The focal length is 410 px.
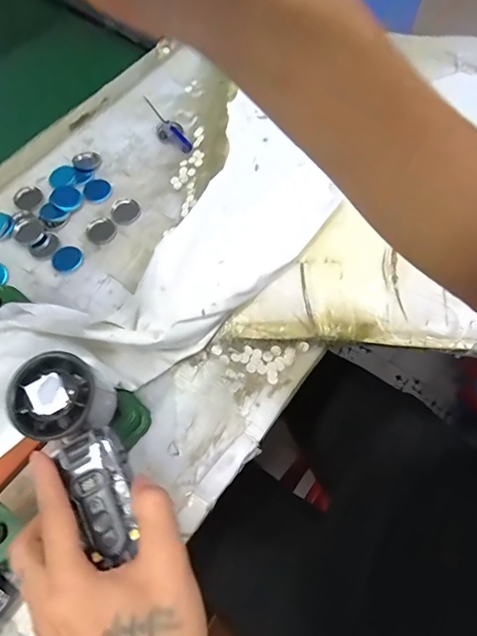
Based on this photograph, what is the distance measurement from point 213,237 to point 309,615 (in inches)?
14.83

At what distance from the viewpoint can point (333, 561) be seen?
41.7cm

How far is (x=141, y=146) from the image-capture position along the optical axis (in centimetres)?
48.7

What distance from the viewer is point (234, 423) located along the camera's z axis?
14.14 inches

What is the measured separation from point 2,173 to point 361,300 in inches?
17.49

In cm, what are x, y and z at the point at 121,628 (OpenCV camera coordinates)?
(-5.9, 15.6, 20.4)

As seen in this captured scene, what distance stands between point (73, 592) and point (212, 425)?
0.556 feet

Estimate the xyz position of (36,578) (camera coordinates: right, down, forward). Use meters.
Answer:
(-0.112, 0.144, 0.224)

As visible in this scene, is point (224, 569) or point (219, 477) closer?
point (219, 477)

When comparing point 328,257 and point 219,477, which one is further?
point 328,257

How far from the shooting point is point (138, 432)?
0.346 m

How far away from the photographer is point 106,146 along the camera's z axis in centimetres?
49.1

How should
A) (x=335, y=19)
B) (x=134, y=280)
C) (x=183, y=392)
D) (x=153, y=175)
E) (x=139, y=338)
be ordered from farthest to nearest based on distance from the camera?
1. (x=153, y=175)
2. (x=134, y=280)
3. (x=183, y=392)
4. (x=139, y=338)
5. (x=335, y=19)

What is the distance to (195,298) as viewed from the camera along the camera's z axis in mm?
375

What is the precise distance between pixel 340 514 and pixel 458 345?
220 mm

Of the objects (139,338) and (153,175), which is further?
(153,175)

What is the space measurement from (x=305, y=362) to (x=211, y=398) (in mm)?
92

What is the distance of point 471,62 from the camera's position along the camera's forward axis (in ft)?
1.687

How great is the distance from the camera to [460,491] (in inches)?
16.46

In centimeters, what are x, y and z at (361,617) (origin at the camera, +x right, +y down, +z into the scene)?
(11.7, 28.6, 38.8)

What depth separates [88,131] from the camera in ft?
1.647

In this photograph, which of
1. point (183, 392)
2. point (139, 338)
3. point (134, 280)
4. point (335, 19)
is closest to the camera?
point (335, 19)

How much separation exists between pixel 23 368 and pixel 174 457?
0.474 ft
